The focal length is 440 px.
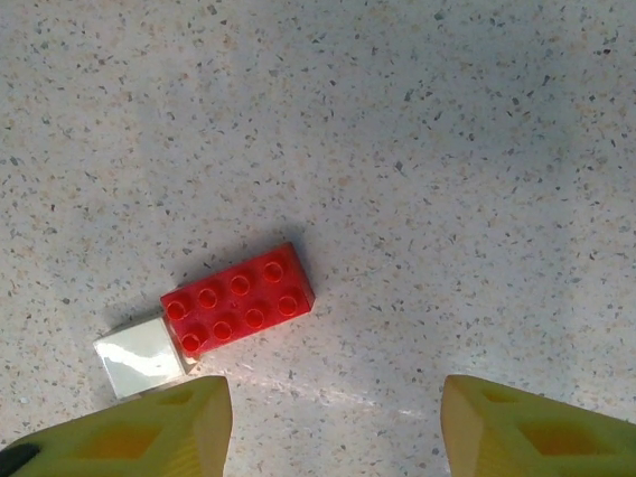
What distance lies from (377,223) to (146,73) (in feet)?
0.428

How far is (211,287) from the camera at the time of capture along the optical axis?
0.649 feet

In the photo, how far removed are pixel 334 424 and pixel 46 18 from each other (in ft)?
0.796

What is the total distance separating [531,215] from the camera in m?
0.200

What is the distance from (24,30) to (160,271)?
5.19 inches

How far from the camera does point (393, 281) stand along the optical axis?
210 millimetres

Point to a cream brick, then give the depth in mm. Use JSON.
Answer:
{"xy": [140, 354], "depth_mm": 211}

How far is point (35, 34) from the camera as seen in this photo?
21.0cm

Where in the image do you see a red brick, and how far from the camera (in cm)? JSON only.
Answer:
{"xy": [239, 301], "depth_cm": 19.9}

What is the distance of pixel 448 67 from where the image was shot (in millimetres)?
194

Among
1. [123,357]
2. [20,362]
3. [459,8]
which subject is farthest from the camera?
[20,362]

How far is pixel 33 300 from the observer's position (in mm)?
230

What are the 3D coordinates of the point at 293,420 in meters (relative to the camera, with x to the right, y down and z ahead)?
(-0.012, 0.093, 0.225)

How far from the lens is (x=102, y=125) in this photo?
0.699 feet

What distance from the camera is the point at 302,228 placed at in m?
0.211

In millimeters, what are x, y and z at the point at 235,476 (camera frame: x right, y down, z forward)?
(-44, 126, 233)

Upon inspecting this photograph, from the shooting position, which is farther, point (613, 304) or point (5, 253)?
point (5, 253)

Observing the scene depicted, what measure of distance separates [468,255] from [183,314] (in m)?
0.134

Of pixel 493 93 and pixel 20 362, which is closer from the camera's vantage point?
pixel 493 93
